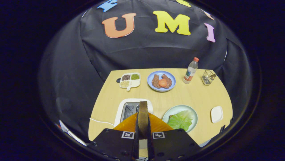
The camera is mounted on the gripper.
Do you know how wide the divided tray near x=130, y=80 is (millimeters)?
158 millimeters
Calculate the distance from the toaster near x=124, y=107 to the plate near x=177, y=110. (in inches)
11.1 inches
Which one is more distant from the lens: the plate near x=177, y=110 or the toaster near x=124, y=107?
The plate
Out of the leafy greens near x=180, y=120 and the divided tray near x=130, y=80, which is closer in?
The leafy greens
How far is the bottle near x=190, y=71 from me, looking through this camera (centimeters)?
40.0 centimeters
